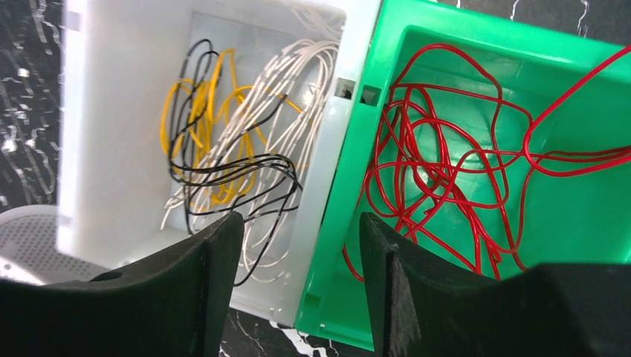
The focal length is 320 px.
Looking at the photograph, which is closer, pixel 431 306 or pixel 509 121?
pixel 431 306

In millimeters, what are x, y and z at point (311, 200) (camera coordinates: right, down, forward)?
(-2, 7, 131)

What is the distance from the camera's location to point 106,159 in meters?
0.155

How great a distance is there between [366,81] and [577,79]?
75 mm

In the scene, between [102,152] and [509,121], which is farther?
[509,121]

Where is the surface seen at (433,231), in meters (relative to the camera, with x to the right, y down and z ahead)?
(0.074, 0.031, 0.202)

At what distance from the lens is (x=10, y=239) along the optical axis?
0.251 metres

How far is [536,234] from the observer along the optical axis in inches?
7.02

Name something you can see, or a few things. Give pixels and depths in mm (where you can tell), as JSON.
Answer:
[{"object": "white bin", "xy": [111, 149], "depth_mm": 156}, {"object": "green bin", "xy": [581, 216], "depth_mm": 147}, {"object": "cables", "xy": [446, 149]}]

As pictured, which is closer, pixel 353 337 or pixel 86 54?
pixel 86 54

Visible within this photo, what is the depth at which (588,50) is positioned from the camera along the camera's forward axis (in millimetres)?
104

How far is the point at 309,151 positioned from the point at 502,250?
0.127 m

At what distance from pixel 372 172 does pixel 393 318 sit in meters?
0.113

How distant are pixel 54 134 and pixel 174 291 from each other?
226 millimetres

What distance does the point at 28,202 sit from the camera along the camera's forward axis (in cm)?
24.6

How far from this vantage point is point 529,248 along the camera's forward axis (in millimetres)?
182

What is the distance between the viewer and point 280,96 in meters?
0.182

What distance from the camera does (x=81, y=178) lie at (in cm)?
14.5
